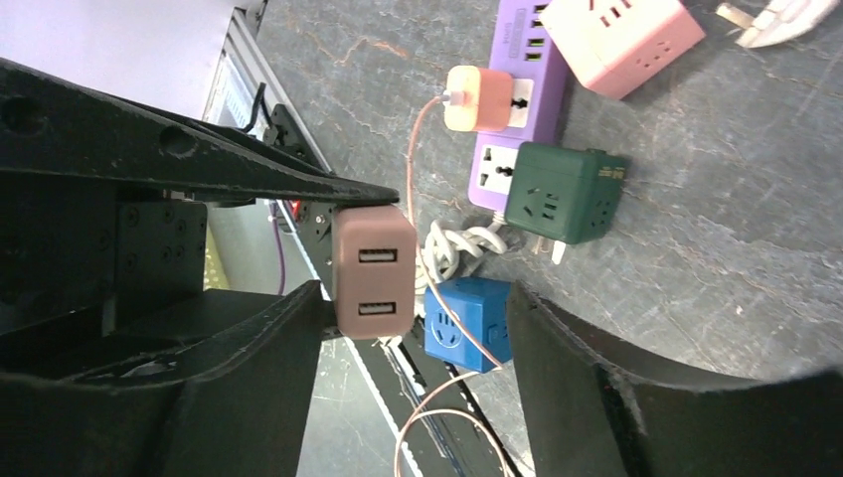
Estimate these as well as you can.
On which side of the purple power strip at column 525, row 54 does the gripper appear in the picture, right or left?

left

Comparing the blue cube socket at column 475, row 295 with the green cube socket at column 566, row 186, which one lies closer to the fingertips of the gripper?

green cube socket

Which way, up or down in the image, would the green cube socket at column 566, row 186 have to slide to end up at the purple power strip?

up

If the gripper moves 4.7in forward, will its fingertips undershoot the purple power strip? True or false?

true

